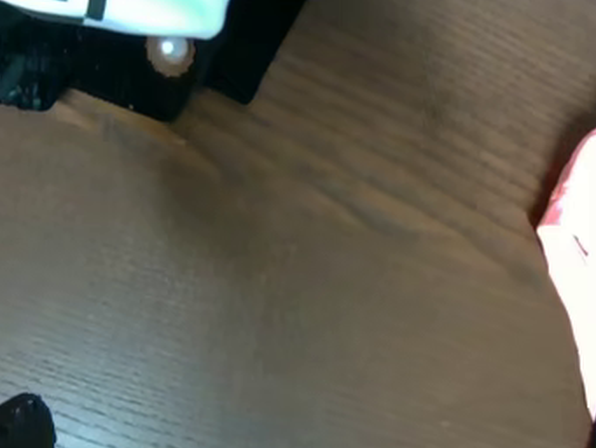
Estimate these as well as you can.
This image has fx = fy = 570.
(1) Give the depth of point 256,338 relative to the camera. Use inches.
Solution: 10.8 in
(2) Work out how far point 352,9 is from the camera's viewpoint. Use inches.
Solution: 11.7 in
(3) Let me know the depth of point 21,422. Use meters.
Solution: 0.088 m
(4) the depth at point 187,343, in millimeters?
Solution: 268 mm
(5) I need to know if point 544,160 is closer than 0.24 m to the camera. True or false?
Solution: false
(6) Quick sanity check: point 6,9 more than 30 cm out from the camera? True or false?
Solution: false
